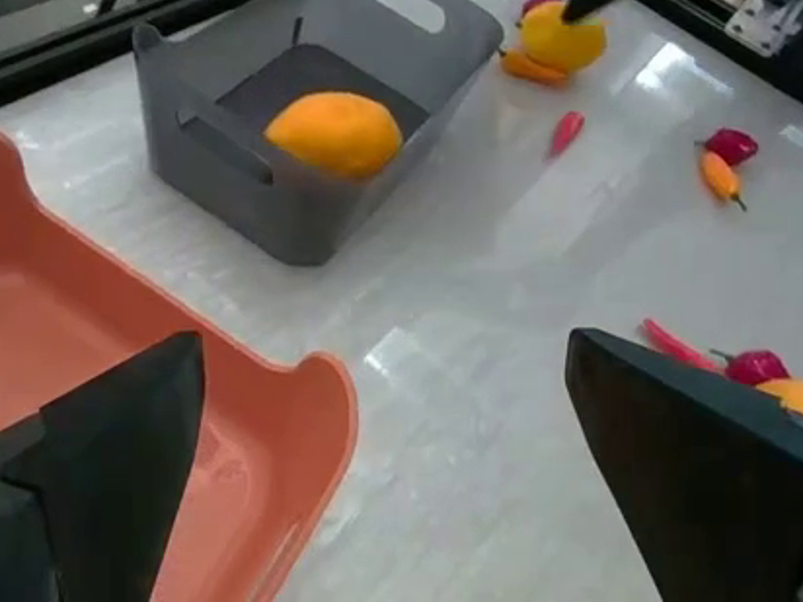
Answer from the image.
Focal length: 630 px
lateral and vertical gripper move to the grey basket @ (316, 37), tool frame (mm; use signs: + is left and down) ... (18, -50)
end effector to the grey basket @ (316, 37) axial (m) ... 0.381
